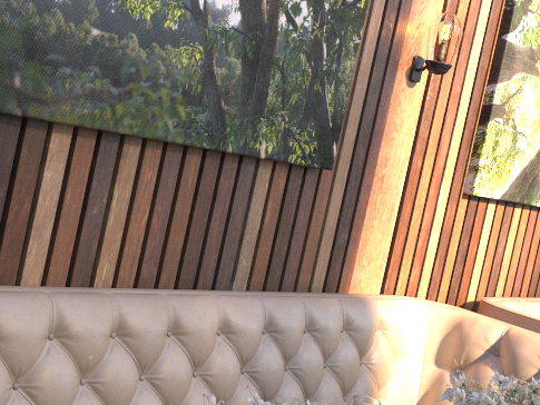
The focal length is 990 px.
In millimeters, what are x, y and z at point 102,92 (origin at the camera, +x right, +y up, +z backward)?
(-508, 334, -2963)

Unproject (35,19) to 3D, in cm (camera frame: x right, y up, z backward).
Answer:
(-66, 52, -273)

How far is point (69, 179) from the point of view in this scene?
9.91 ft

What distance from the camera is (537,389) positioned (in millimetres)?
2677

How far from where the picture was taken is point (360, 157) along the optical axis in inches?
163

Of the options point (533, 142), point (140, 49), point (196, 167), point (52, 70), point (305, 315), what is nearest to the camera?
point (52, 70)

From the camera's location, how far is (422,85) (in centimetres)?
439

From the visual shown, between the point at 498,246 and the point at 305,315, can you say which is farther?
the point at 498,246

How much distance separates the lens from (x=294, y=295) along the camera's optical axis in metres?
3.80

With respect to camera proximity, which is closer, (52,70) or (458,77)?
(52,70)

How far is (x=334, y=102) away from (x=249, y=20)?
1.97ft

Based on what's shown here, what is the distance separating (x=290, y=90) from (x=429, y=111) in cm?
106

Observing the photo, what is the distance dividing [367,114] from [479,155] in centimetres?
91

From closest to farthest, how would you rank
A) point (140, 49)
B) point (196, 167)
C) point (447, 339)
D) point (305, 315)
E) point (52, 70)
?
point (52, 70) < point (140, 49) < point (196, 167) < point (305, 315) < point (447, 339)

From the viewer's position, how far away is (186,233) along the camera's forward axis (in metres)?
3.48

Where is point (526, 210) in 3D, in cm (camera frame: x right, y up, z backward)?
(137, -4, -536)

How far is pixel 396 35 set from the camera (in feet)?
13.6

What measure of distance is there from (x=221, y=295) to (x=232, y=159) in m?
0.49

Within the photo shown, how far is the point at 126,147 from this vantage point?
3164mm

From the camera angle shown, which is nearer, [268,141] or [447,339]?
[268,141]

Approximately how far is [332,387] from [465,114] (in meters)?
1.58

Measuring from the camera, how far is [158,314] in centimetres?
315

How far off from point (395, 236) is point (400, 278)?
0.22 m
